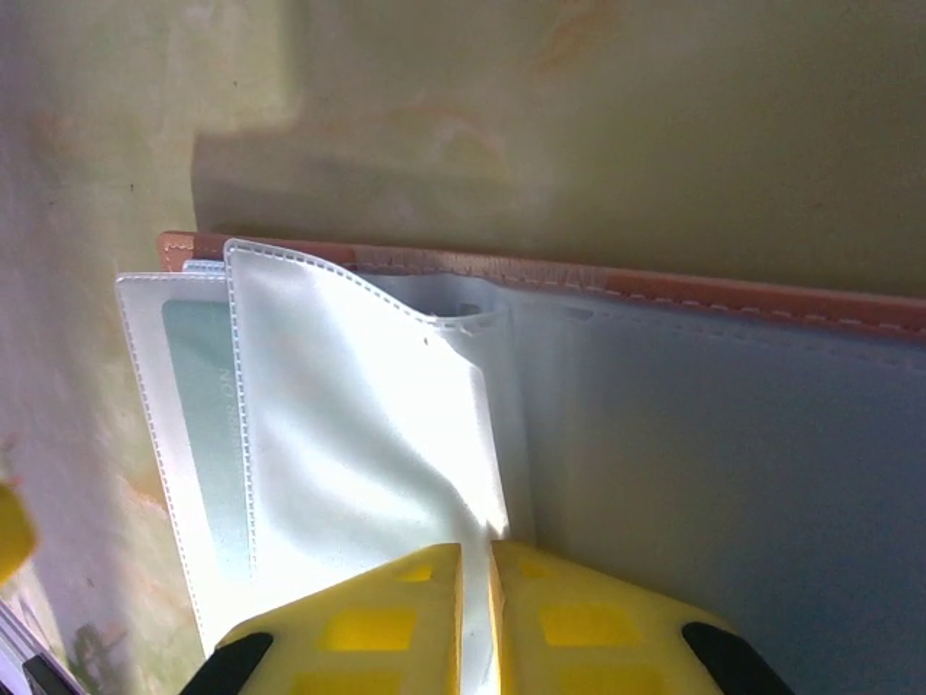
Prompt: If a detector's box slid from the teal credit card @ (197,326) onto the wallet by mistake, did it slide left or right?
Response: Right.

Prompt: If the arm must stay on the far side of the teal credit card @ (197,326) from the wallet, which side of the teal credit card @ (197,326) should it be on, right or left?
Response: Left.

